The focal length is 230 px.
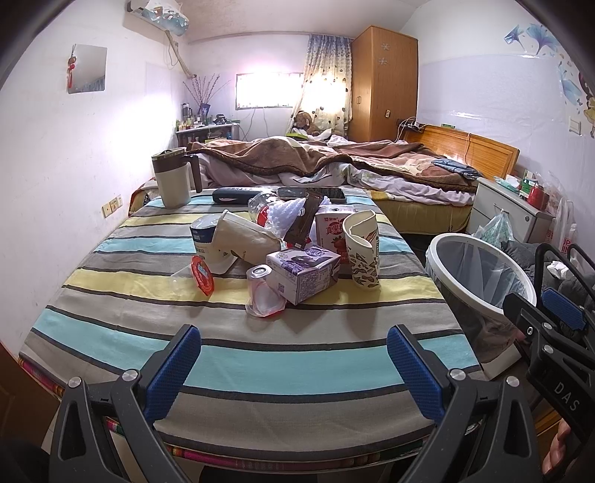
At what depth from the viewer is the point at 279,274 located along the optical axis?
231 mm

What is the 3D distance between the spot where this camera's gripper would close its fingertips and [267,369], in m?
0.077

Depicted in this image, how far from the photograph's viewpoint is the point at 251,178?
0.935 meters

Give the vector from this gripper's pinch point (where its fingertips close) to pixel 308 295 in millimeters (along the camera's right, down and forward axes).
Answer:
(15, 2, 107)

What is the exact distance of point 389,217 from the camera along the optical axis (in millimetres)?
945

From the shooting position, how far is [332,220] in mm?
272

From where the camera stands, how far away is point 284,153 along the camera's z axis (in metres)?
1.012

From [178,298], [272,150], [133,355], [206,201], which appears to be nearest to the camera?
[133,355]

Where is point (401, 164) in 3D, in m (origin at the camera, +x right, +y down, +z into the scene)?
(0.732, -0.663, 1.348)

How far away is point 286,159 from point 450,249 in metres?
0.839

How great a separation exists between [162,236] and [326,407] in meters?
0.370

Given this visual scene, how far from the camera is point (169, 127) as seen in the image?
1958 millimetres

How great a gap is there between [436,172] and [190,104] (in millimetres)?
2890

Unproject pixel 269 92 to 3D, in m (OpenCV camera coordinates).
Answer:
(-0.320, -2.155, 2.336)

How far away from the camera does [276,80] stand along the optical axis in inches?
88.02

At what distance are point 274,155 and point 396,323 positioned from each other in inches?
38.29

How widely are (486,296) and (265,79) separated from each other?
10.264ft

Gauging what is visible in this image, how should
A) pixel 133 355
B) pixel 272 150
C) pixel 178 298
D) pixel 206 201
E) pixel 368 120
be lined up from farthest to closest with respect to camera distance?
pixel 368 120
pixel 272 150
pixel 206 201
pixel 178 298
pixel 133 355

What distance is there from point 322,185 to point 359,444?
0.947 meters

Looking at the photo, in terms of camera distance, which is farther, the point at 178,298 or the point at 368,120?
the point at 368,120

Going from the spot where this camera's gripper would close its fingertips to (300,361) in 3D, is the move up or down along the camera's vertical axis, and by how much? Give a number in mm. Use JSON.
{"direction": "down", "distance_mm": 52}

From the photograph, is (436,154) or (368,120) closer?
(436,154)

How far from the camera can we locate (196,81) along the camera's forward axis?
2079 mm

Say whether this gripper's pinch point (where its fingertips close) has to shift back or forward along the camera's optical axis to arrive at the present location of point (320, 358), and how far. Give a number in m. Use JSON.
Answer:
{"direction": "forward", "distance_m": 0.056}

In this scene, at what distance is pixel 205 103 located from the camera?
2293 millimetres

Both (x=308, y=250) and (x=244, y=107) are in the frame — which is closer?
(x=308, y=250)

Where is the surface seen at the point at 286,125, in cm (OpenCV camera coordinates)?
(-10.2, -175.3, 258.6)
